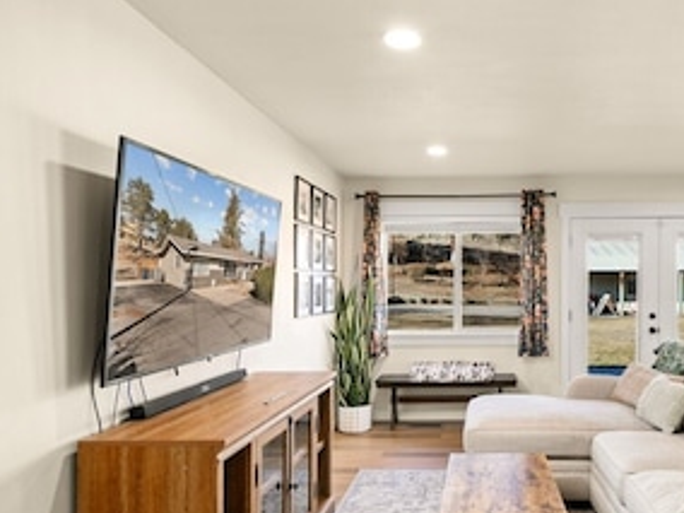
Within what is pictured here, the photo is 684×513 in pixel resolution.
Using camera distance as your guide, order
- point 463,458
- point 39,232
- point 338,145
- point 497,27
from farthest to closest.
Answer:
1. point 338,145
2. point 463,458
3. point 497,27
4. point 39,232

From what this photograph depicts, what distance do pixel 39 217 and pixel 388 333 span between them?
4.58 meters

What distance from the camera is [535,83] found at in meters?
3.37

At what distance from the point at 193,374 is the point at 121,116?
46.1 inches

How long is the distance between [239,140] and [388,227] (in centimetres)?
292

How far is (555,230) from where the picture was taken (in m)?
6.12

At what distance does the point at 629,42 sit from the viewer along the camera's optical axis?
2.73 metres

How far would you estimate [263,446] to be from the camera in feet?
8.66

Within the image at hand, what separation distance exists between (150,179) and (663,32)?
2089 mm

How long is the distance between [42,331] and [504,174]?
4.67m

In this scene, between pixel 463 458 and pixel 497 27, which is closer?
pixel 497 27

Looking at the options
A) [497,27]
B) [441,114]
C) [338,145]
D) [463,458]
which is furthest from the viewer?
[338,145]

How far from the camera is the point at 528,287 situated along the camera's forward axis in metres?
6.06

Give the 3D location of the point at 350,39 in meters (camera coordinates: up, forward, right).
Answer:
(0.92, 2.94, 0.07)

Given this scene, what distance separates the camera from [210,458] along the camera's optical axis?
2.20m

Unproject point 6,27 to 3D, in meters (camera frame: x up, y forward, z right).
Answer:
(0.64, 2.15, -0.91)

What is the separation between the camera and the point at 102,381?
2342 millimetres

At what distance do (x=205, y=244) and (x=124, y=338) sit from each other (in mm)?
635

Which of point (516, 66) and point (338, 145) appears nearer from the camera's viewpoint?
point (516, 66)

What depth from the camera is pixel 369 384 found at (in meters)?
6.00

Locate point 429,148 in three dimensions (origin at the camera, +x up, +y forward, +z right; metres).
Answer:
(0.82, 5.03, 0.70)

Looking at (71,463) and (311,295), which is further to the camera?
(311,295)

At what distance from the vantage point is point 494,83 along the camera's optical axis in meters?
3.40
